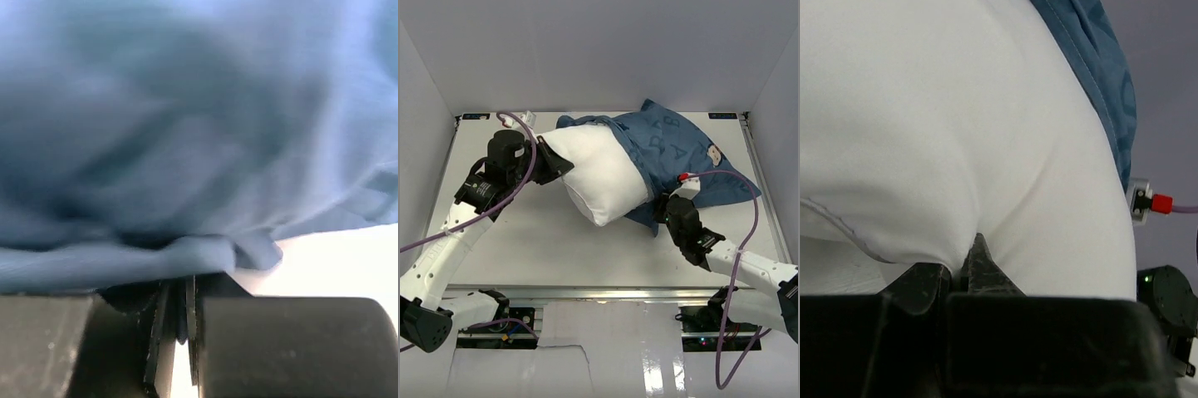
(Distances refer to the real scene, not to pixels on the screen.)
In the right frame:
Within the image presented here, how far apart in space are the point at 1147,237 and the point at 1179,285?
452mm

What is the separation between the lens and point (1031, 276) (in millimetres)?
151

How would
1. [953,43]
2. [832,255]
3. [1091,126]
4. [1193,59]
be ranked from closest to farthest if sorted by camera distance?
1. [953,43]
2. [1091,126]
3. [832,255]
4. [1193,59]

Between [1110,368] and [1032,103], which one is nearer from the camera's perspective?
[1110,368]

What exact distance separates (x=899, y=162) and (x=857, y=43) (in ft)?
0.145

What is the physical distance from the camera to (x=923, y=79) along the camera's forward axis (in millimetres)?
122

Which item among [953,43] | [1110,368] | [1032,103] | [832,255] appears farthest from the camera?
[832,255]

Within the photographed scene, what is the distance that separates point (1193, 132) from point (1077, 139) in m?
0.612

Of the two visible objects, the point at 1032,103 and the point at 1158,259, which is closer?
the point at 1032,103

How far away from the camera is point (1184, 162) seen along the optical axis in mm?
695

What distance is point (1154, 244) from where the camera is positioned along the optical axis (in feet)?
2.495

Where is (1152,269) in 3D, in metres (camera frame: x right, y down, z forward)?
(0.155, 0.071, 0.344)

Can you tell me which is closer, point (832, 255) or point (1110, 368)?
point (1110, 368)

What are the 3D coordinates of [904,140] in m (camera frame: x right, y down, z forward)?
(-0.032, -0.020, 0.111)

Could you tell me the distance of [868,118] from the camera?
108 millimetres

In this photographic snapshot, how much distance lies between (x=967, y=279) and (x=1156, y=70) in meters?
0.754

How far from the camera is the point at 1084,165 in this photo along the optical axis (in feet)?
0.588

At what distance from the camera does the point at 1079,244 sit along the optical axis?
6.57 inches

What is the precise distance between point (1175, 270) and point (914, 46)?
1.092 ft

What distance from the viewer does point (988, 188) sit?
0.451 ft

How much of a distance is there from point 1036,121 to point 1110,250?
3.07 inches

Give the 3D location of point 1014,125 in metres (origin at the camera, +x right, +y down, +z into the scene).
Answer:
(0.007, -0.033, 0.149)

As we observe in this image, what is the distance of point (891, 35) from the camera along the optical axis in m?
0.119
